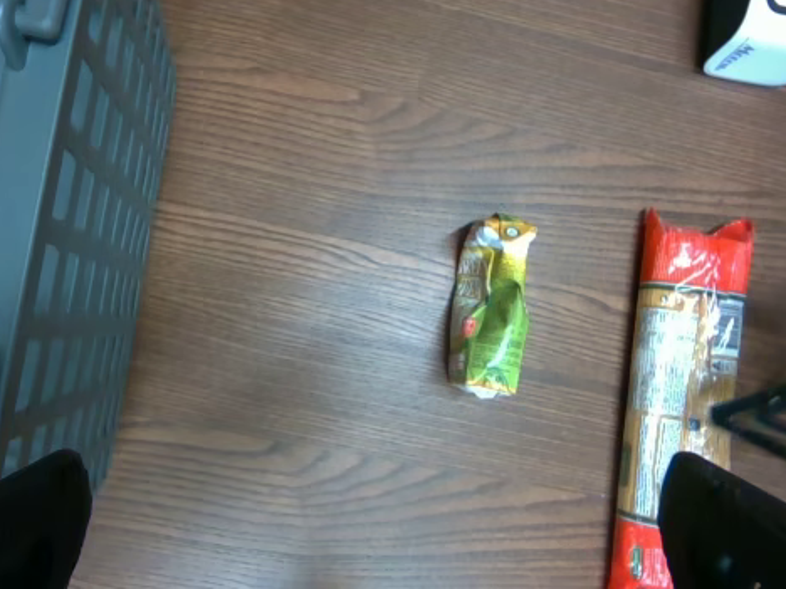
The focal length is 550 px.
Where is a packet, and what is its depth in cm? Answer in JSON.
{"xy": [489, 317], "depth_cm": 39.3}
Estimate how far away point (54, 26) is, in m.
0.176
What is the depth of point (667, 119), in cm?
46.9
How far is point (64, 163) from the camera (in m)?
0.201
